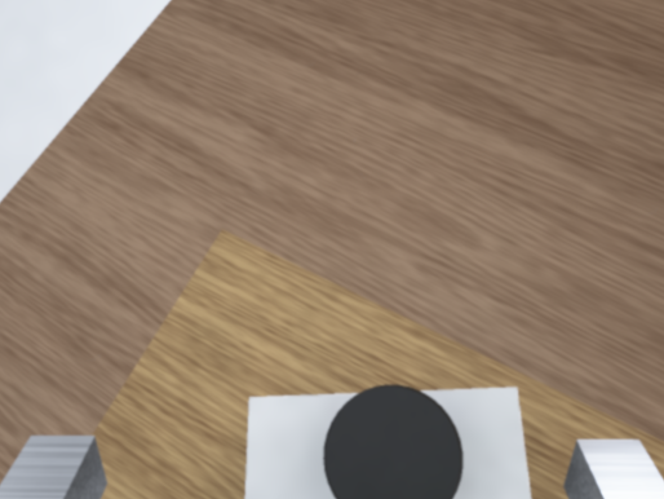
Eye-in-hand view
**Looking at this photo, what's the depth of the spot at [302, 366]? Tell me briefly.**
Maybe 35 cm.

**what is distance of the spot at [211, 450] to the camera
Tell me briefly.**
Looks like 34 cm.

**how far is it the spot at [606, 12] to the cylinder at pixel [393, 458]
Tell me briefly.**
Just about 35 cm.

**Quick one: the cylinder at pixel [393, 458] nearer the lens than the spot at [340, 263]?**
yes

**please estimate depth for the spot at [509, 244]
Tell me briefly.**
Estimated at 35 cm.

**The spot at [39, 237] is it farther from camera than the spot at [516, 269]?**
yes

**How far do you reckon the spot at [509, 244] is from the spot at [302, 366]? Answer in a sentence.**
My estimate is 15 cm.

**how far away is the spot at [606, 12] from the camera in this shot
Tell me briefly.**
41 cm or so.

